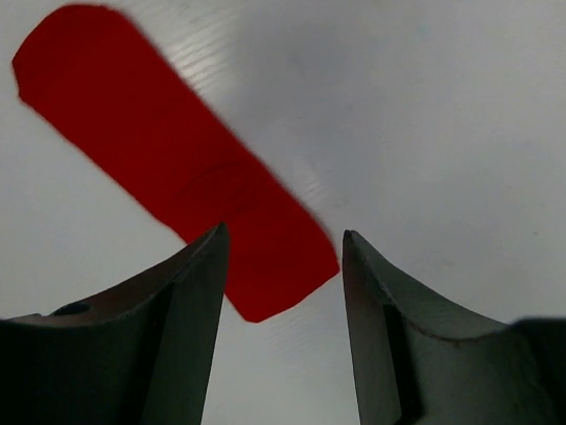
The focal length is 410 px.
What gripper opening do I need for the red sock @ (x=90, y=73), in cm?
About 7.8cm, judging by the image.
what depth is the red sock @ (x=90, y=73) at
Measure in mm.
241mm, roughly.
